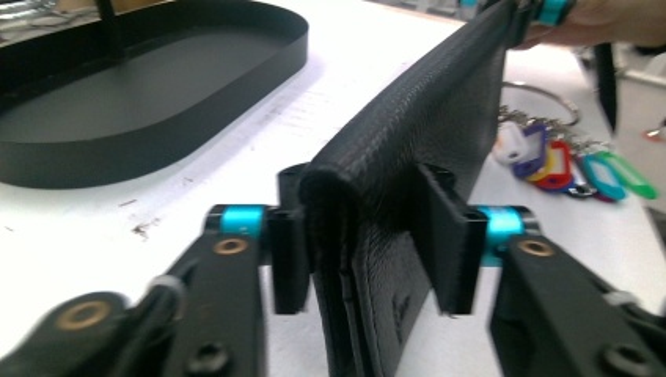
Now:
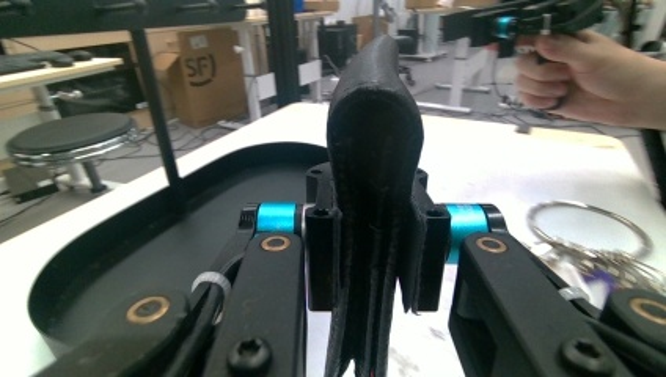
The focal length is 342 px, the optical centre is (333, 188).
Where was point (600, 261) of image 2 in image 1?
[538, 120]
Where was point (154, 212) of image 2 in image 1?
[85, 50]
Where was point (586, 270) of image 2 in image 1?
[525, 128]
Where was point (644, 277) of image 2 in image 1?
[570, 138]
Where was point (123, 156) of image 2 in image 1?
hidden
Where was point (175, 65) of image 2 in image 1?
out of view
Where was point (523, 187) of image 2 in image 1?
hidden
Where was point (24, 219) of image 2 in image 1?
out of view
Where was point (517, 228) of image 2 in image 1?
hidden
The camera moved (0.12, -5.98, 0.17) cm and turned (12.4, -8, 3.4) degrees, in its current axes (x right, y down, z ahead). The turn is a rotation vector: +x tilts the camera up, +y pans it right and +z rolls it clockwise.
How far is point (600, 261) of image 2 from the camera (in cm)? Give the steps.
In image 1: (538, 120)
Lens distortion: small
With the camera's turn undone = (538, 120) rotated by (-12.4, 8, -3.4) degrees = (600, 178)
Parallax in y = 178 − 261 = -83 px
Pixels from centre = 178 − 188 = -10 px
Depth = (focal length × move down − pixels from centre × move ahead) ÷ parallax = (342 × (-5.98) − (-10) × 0.17) ÷ (-83) = (-2045.16 − (-1.7)) ÷ (-83) = -2043.46 ÷ (-83) = 24.6 cm
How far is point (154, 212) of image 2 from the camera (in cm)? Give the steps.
In image 1: (85, 50)
Lens distortion: small
With the camera's turn undone = (85, 50) rotated by (-12.4, 8, -3.4) degrees = (158, 149)
Parallax in y = 149 − 212 = -63 px
Pixels from centre = 149 − 188 = -39 px
Depth = (focal length × move down − pixels from centre × move ahead) ÷ parallax = (342 × (-5.98) − (-39) × 0.17) ÷ (-63) = (-2045.16 − (-6.63)) ÷ (-63) = -2038.53 ÷ (-63) = 32.4 cm
